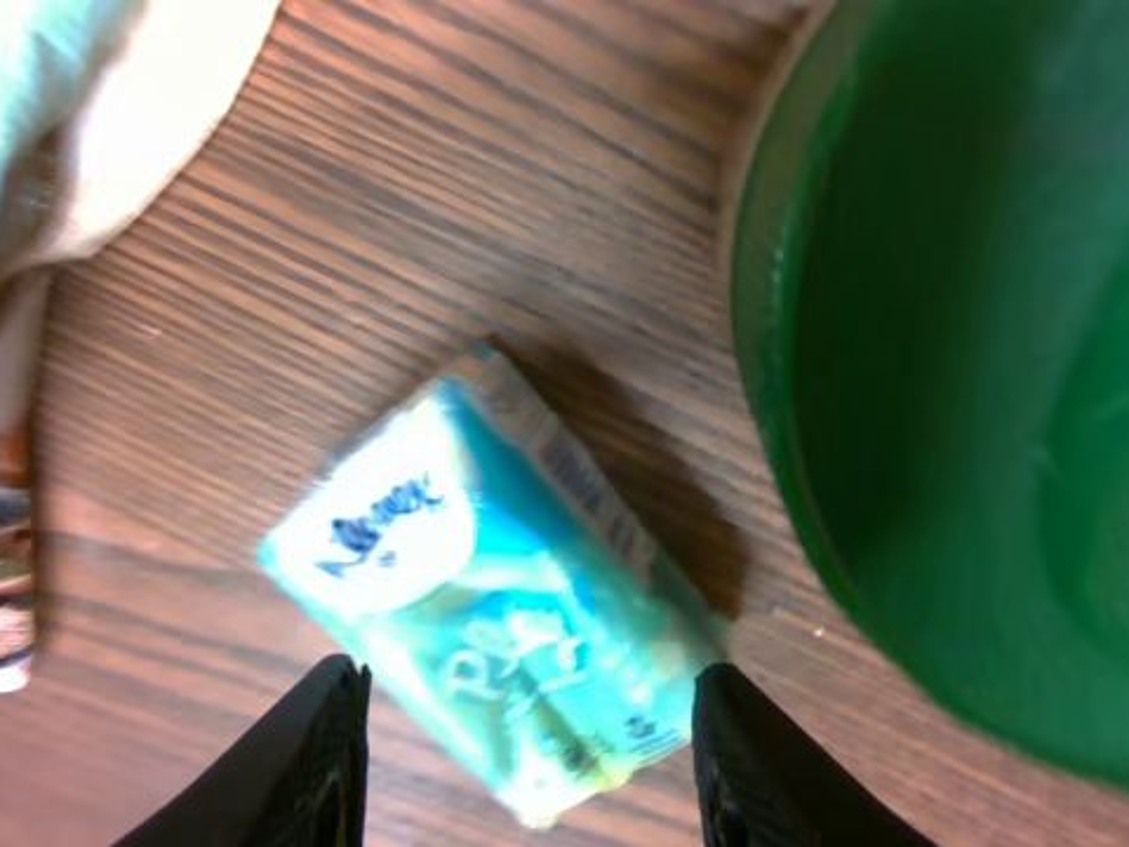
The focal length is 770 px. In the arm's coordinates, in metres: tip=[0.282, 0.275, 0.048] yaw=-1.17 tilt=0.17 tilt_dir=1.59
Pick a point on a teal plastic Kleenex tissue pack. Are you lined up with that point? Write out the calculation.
Teal plastic Kleenex tissue pack: pixel (466, 502)
Going straight down, the gripper lands at: (571, 607)
Error right in the picture: about -0.016 m
Error up in the picture: about 0.016 m
Picture right, in the arm's axes = (cos(yaw), sin(yaw)) = (cos(-1.17), sin(-1.17)) = (0.390, -0.921)
Picture up, in the arm's axes = (-sin(yaw), cos(yaw)) = (0.921, 0.390)
Move = error right * picture right + error up * picture up = -0.016 * (0.390, -0.921) + 0.016 * (0.921, 0.390) = (0.008, 0.021) m
Goal = tip + move = (0.282, 0.275) + (0.008, 0.021) = (0.290, 0.296) m
Distance to move = sqrt(0.008^2 + 0.021^2) = 0.022 m
Lined up (within 0.02 m)? 0.022 >= 0.02, so no
